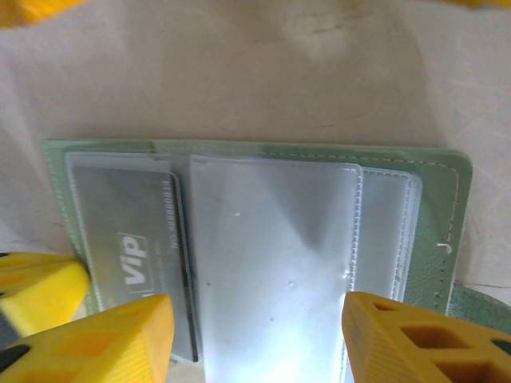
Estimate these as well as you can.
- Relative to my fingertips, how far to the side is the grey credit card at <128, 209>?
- About 5.1 cm to the left.
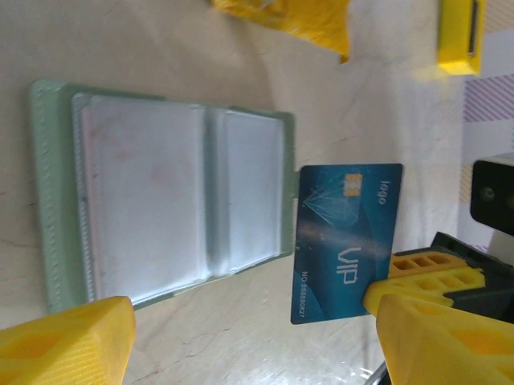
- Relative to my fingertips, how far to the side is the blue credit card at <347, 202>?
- About 4.5 cm to the right.
